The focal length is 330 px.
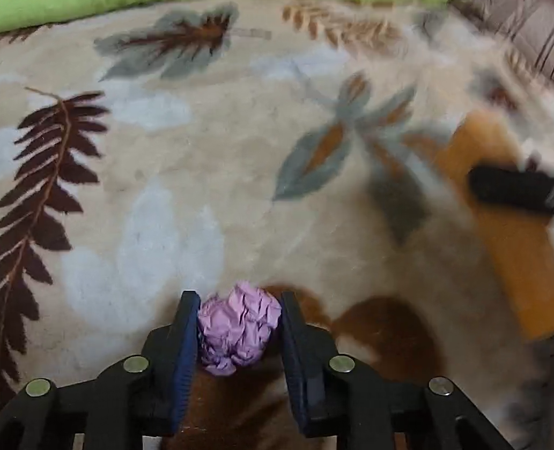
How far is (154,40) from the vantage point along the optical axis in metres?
0.235

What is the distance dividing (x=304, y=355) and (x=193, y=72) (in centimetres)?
20.3

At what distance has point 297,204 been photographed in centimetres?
16.0

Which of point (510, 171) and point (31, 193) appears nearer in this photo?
point (510, 171)

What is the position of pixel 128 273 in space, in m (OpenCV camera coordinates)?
(-0.060, 0.020, 0.124)

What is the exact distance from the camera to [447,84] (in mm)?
259

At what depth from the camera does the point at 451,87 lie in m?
0.263

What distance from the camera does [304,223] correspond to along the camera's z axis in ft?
0.508

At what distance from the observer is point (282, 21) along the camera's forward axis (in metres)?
0.287

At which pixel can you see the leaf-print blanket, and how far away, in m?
[145, 180], 0.152 m

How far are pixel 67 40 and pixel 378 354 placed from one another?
0.334 metres

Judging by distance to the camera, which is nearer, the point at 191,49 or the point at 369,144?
the point at 369,144

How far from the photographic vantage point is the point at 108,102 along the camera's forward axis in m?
0.179

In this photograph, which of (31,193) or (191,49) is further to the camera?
(191,49)

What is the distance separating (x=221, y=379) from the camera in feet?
0.352

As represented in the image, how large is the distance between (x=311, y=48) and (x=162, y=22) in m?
0.144

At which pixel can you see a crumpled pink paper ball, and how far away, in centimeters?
[238, 327], 10.4 centimeters

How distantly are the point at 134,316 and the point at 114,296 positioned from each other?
0.040 ft

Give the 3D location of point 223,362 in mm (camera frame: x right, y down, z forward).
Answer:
(-17, 47, 104)
